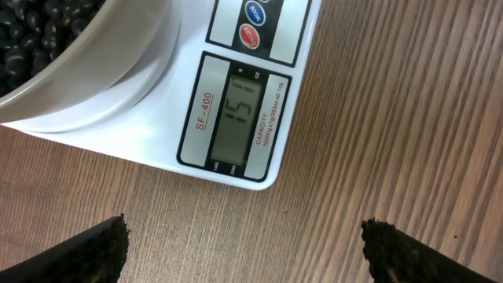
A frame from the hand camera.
[request] Would you say the scale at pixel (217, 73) is less than 6 cm from the gripper's fingertips? Answer in JSON.
[reply] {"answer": false}
[request] Would you say the display is less than 10 cm from the gripper's fingertips? Answer in JSON.
[reply] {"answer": true}
